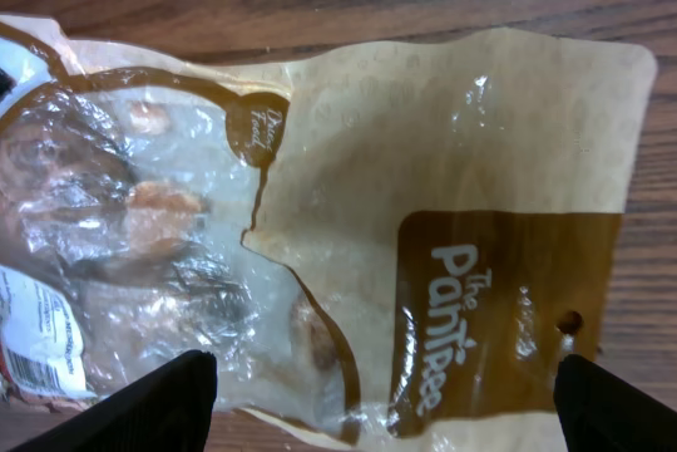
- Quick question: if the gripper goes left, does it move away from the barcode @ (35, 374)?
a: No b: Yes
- a
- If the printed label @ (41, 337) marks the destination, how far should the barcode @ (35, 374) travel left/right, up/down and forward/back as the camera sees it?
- right: 0.7 cm, up: 1.5 cm and back: 0.6 cm
